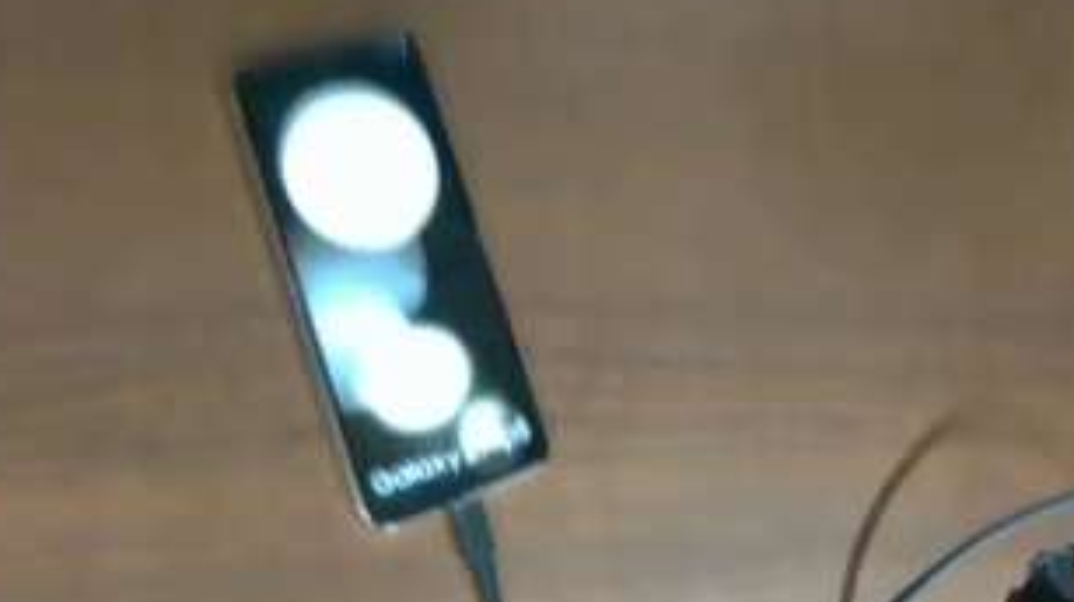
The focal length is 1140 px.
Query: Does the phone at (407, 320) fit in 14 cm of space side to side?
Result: Yes.
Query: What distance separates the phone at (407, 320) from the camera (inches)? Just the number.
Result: 15.2
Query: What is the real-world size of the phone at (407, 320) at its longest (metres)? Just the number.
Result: 0.160
